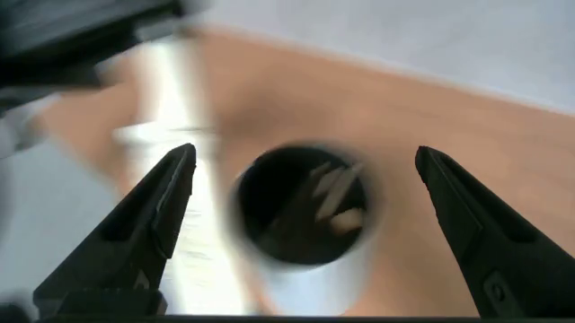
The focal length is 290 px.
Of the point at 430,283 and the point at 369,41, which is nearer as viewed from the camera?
the point at 430,283

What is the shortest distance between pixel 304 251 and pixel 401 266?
0.770 feet

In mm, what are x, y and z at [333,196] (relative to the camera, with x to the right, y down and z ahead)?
(49, 36, 302)

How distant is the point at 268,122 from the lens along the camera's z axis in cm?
69.4

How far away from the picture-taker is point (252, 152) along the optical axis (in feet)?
2.087

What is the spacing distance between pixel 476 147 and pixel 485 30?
0.693ft

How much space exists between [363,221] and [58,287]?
25.4cm

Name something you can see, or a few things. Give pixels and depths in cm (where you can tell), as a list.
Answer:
- holder (305, 224): 28.8 cm
- knife blade (175, 135)

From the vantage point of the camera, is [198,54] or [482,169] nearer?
[482,169]

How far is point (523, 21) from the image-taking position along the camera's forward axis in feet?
1.571

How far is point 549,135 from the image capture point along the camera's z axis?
0.534 meters

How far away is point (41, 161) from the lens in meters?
0.852

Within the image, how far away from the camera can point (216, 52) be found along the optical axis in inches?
37.69

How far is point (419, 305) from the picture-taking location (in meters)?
0.394

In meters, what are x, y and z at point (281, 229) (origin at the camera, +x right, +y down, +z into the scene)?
(-0.004, 0.067, 0.289)

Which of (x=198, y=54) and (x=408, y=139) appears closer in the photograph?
(x=408, y=139)

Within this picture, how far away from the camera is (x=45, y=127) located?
2.901 ft

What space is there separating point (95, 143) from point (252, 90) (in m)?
0.441
